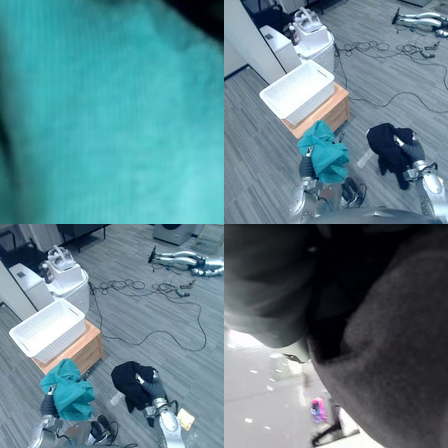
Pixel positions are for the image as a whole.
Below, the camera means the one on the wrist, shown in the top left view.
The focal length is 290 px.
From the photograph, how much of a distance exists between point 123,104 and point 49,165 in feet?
0.06

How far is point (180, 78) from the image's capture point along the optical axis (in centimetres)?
6.8

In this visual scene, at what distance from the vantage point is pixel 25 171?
0.06 meters

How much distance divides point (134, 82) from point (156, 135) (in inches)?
0.49

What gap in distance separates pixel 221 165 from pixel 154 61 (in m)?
0.03

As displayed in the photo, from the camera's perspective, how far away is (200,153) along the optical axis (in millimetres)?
66

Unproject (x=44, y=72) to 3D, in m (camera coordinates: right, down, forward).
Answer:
(-0.013, -0.008, 0.058)

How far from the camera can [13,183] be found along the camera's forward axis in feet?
0.21

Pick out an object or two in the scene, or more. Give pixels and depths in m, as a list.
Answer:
- teal cloth (65, 158): 0.058 m

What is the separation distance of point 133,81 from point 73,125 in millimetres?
16

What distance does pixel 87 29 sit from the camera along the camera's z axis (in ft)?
0.20

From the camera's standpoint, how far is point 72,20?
6.1cm

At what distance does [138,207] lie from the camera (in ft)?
0.20

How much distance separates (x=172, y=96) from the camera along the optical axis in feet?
0.22

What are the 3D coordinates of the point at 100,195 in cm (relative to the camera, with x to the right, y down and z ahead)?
(-0.2, 1.6, 5.8)
